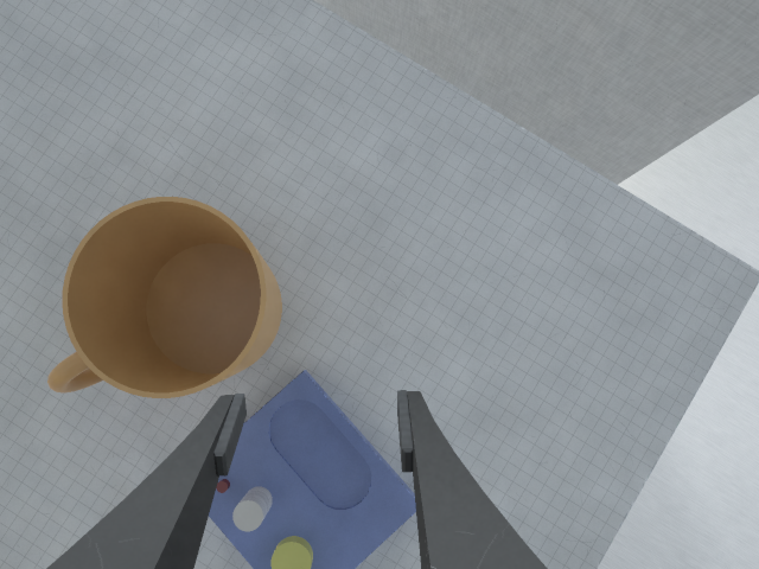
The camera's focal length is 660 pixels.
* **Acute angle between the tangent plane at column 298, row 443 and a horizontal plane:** 0°
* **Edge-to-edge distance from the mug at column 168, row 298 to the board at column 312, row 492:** 2.3 cm
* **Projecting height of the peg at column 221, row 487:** 0.7 cm
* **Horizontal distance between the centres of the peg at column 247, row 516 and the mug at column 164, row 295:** 11.6 cm
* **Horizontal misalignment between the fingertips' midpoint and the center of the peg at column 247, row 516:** 9.4 cm
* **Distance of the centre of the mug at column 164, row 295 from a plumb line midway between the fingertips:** 9.2 cm
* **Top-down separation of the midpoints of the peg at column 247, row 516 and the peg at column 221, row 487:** 2.2 cm
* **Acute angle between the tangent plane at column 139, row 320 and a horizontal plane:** 87°
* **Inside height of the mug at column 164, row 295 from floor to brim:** 9.6 cm
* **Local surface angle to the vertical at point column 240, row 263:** 90°
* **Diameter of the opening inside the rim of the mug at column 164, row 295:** 9.0 cm
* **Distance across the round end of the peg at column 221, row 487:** 0.6 cm
